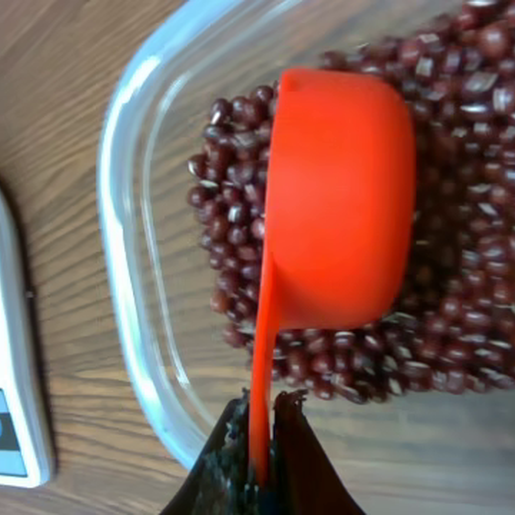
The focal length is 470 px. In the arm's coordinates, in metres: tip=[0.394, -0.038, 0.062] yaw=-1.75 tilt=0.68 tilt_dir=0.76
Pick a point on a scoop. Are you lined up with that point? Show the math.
Scoop: at (341, 178)
Going straight down, the gripper lands at: (355, 376)
Offset right in the image ≈ 0.011 m (measured parallel to the ground, though from here the point appears left of the landing spot)
Offset up in the image ≈ 0.051 m
Image right, in the arm's axes = (cos(yaw), sin(yaw)) = (cos(-1.75), sin(-1.75)) = (-0.178, -0.984)
Image up, in the arm's axes = (-sin(yaw), cos(yaw)) = (0.984, -0.178)
Move = offset right × image right + offset up × image up = 0.011 × (-0.178, -0.984) + 0.051 × (0.984, -0.178) = (0.048, -0.020) m
Goal = tip + move = (0.394, -0.038) + (0.048, -0.020) = (0.442, -0.058) m
Distance to move = √(0.048² + (-0.020)²) = 0.052 m
Lined up (within 0.02 m)? 0.052 ≥ 0.02, so no
